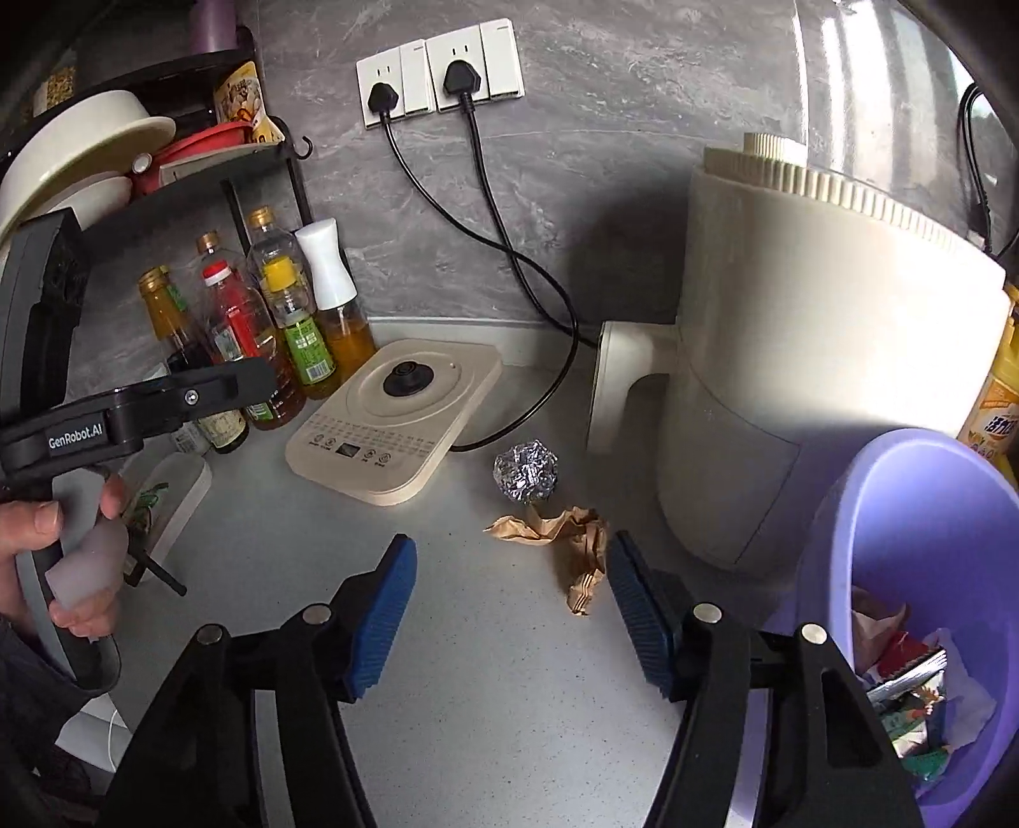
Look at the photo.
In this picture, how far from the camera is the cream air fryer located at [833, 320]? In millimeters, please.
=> 108mm.
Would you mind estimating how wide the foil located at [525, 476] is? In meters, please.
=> 0.049m.
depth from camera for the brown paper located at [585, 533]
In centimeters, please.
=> 25.9cm.
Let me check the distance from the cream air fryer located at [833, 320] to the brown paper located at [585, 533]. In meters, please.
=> 0.201m.
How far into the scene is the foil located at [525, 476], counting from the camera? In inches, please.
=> 11.3in.
